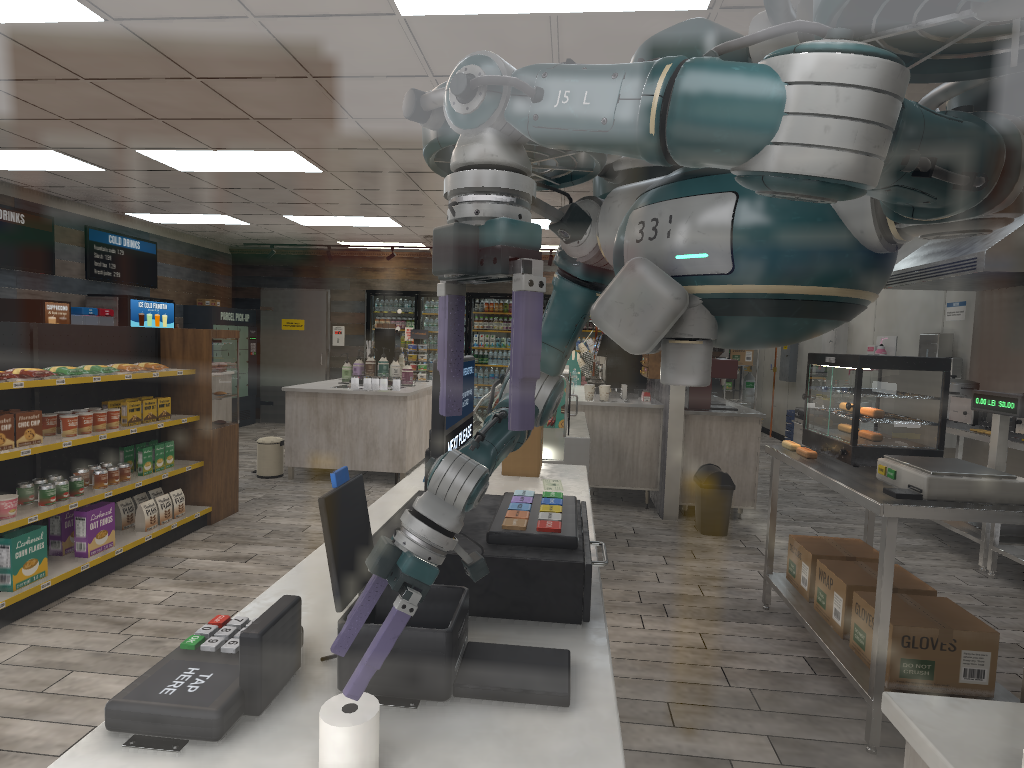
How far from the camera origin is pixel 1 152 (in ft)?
14.901

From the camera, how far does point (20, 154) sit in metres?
4.578

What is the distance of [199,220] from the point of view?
23.169 feet

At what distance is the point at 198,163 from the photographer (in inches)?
183.44

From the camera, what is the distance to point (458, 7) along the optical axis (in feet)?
7.704
